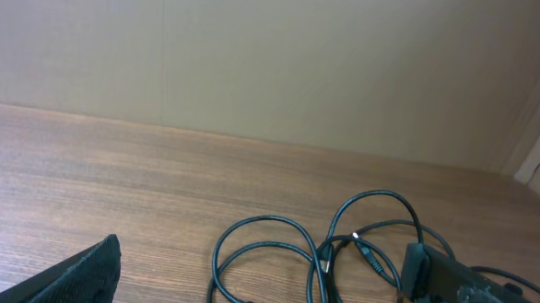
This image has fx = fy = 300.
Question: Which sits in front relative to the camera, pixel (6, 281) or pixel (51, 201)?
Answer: pixel (6, 281)

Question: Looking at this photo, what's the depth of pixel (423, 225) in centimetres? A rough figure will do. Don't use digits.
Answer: forty-four centimetres

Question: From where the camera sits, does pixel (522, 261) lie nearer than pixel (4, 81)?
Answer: yep

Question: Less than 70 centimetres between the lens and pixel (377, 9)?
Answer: yep

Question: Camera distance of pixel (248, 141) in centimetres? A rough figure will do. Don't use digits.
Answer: sixty-two centimetres

